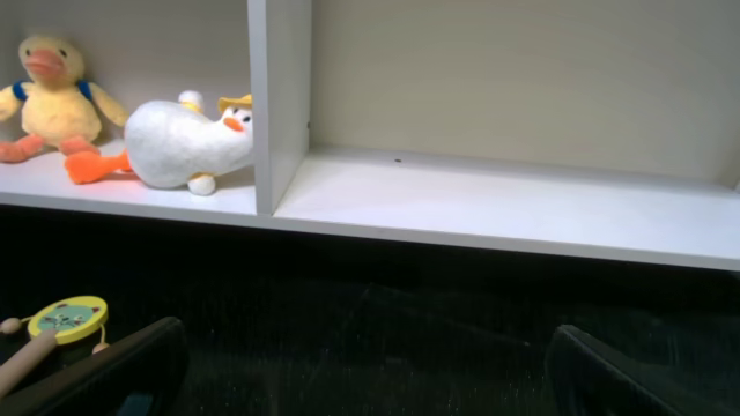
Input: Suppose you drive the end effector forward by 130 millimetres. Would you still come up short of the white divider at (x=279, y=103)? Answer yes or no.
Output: Yes.
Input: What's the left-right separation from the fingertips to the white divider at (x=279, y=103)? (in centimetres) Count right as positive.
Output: -7.8
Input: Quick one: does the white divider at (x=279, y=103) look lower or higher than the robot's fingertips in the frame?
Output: Higher.
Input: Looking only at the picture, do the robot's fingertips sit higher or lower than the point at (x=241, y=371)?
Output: Higher.
